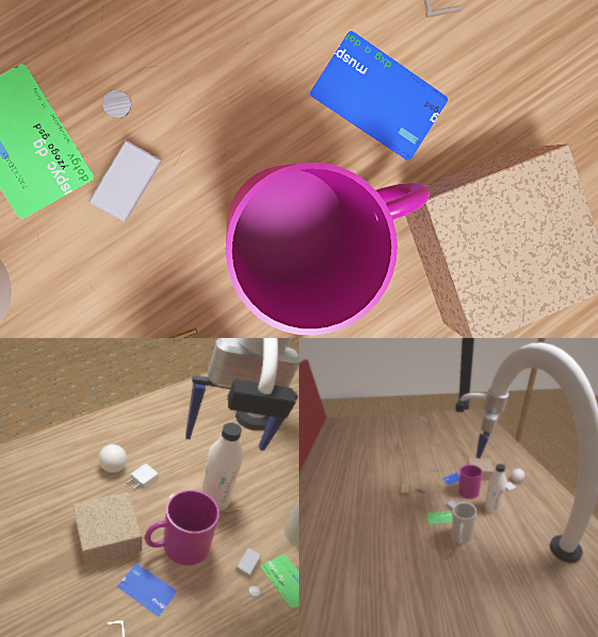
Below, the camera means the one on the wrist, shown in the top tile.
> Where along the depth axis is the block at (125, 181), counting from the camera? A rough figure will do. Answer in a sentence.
In this image, the depth of the block at (125, 181) is roughly 32 cm.
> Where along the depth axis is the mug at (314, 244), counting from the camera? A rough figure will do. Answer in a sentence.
In this image, the depth of the mug at (314, 244) is roughly 34 cm.
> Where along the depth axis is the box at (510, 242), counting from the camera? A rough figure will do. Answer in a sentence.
In this image, the depth of the box at (510, 242) is roughly 32 cm.
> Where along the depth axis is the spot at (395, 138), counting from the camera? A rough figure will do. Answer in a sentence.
In this image, the depth of the spot at (395, 138) is roughly 36 cm.
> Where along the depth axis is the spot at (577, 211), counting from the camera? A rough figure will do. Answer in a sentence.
In this image, the depth of the spot at (577, 211) is roughly 32 cm.
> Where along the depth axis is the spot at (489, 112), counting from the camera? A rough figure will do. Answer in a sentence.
In this image, the depth of the spot at (489, 112) is roughly 37 cm.
